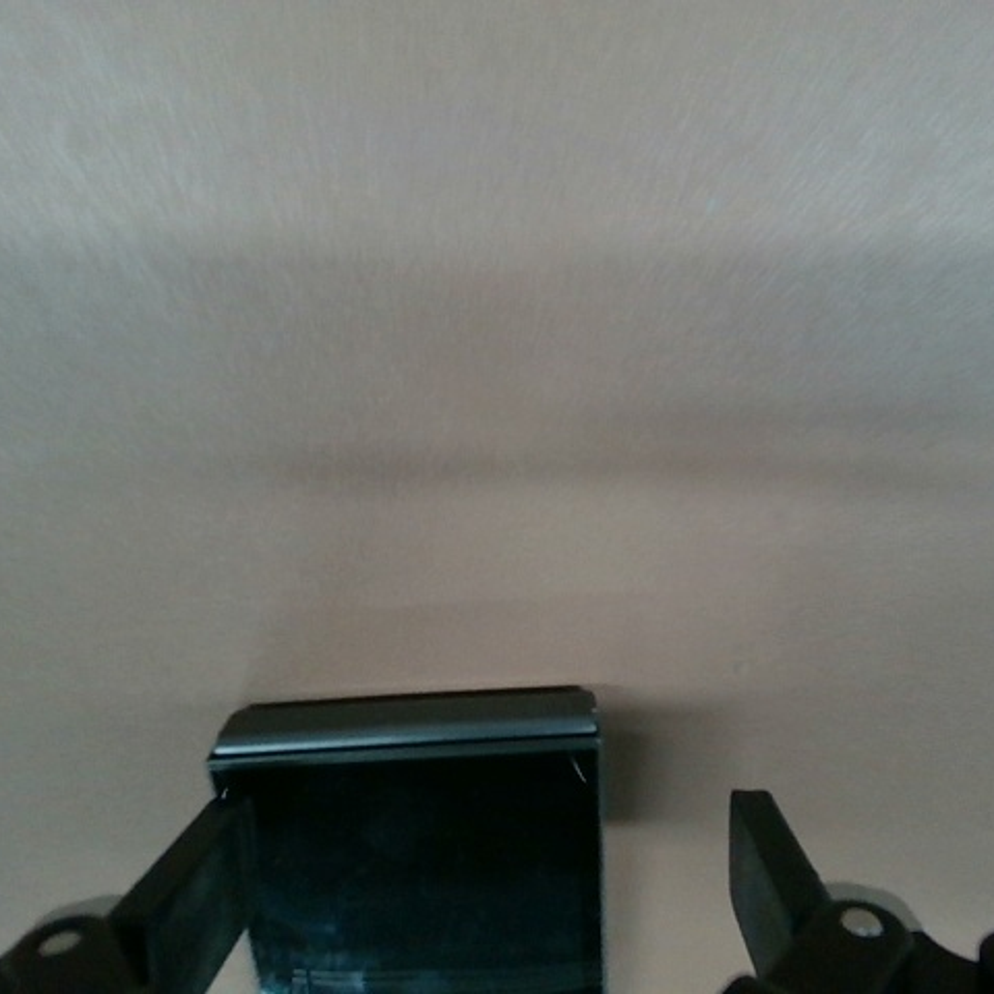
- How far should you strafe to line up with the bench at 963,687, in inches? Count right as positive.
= no bench visible
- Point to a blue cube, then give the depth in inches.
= not found
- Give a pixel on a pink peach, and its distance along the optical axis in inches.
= not visible
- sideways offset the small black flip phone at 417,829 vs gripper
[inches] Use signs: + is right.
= -0.5
